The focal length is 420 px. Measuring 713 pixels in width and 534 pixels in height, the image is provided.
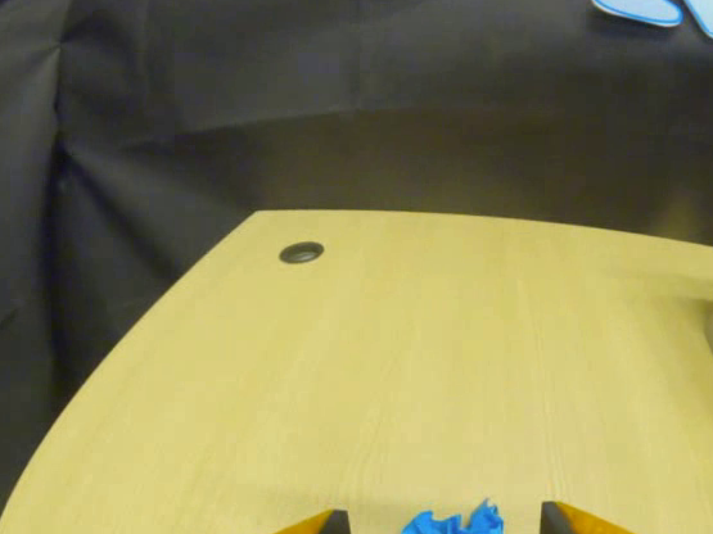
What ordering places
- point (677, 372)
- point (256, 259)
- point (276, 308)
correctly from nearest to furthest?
point (677, 372) < point (276, 308) < point (256, 259)

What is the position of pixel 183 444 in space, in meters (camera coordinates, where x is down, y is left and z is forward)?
(0.129, 0.126, 0.237)

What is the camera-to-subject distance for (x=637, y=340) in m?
0.277

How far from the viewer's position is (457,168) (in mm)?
511

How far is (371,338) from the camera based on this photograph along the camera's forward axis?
0.313 metres

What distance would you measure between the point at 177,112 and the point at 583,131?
1.966ft

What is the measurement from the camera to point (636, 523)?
14.1cm

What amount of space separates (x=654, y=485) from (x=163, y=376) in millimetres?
368

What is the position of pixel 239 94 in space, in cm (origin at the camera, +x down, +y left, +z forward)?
(-29.5, 18.4, 54.3)

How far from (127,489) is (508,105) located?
569 mm

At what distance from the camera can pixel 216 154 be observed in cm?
61.1

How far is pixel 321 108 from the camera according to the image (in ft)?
1.718

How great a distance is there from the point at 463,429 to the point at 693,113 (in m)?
0.500

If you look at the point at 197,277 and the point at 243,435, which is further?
the point at 197,277

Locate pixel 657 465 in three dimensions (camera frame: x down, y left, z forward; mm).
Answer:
(135, -183, 171)

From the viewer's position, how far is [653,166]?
1.352 feet

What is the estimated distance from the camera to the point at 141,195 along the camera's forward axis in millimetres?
695

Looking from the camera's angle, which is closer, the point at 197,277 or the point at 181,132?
the point at 197,277

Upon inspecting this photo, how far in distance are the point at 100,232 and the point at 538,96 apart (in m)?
0.859

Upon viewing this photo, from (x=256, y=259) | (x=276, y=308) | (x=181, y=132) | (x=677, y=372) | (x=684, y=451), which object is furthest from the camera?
(x=181, y=132)

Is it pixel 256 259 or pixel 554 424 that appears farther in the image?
pixel 256 259

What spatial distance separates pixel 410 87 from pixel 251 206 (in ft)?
1.038

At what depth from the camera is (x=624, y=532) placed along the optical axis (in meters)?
0.081
